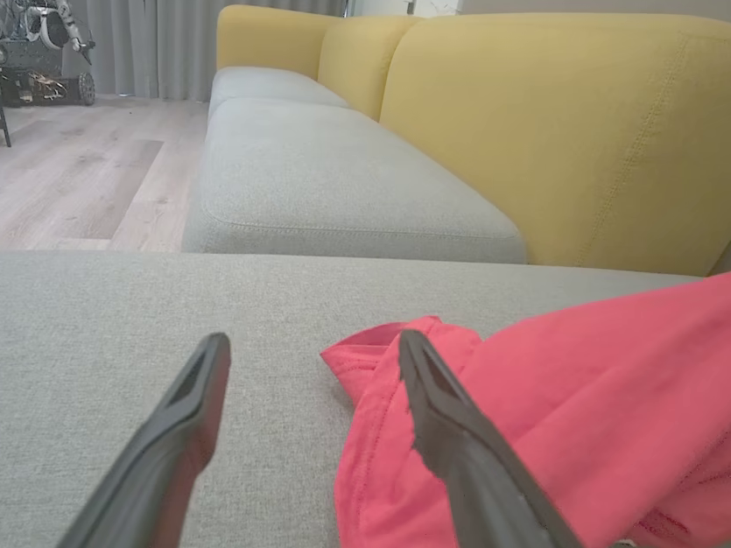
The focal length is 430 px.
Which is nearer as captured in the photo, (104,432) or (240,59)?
(104,432)

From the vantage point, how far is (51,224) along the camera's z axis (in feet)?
3.914

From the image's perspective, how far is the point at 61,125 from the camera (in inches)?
86.51

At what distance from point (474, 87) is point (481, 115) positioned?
0.084m

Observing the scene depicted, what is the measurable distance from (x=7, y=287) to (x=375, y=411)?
1.074 feet

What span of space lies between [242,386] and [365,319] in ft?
0.408

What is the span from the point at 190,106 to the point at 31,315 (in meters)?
3.360

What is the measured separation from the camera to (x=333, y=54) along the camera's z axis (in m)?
2.355

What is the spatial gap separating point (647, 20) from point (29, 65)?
3.265 meters

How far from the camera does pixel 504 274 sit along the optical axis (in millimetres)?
490

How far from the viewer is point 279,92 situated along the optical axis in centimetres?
176.0

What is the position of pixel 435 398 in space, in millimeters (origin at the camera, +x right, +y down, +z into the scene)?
(14, 25, 84)

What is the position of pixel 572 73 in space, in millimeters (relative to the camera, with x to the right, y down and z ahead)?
(341, -333, 772)

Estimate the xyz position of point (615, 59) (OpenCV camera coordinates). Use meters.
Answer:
(0.375, -0.324, 0.706)

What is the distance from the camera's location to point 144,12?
306.7 cm

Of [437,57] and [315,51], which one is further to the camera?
[315,51]

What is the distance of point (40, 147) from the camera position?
181.7 cm

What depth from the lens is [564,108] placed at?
0.777 m

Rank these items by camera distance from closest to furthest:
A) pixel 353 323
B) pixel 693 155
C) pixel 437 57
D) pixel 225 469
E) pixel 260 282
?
pixel 225 469
pixel 353 323
pixel 260 282
pixel 693 155
pixel 437 57

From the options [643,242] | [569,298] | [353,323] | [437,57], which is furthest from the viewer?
[437,57]

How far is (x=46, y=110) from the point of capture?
2459 mm

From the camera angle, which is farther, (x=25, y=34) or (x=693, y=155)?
(x=25, y=34)

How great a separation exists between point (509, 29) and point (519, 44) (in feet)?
0.279
